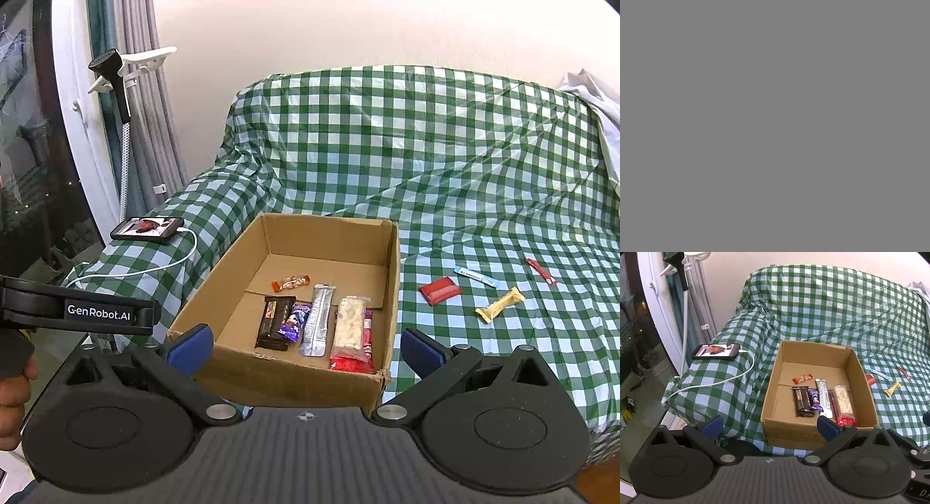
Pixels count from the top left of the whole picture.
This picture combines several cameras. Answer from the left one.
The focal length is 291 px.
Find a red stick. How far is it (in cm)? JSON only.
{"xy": [541, 271], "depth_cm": 50.7}
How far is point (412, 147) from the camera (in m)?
0.700
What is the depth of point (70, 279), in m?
0.369
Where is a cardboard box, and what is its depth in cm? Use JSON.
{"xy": [393, 279], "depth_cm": 41.2}
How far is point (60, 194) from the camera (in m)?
1.115
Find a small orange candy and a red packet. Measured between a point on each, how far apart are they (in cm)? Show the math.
Small orange candy: at (291, 282), depth ≈ 53.7 cm
Red packet: at (440, 290), depth ≈ 52.0 cm
Difference in the image plane ≈ 28.7 cm
Depth difference = 53.7 - 52.0 = 1.7 cm
Distance = √(difference in the image plane² + depth difference²) = √(28.7² + 1.7²) = 28.8 cm
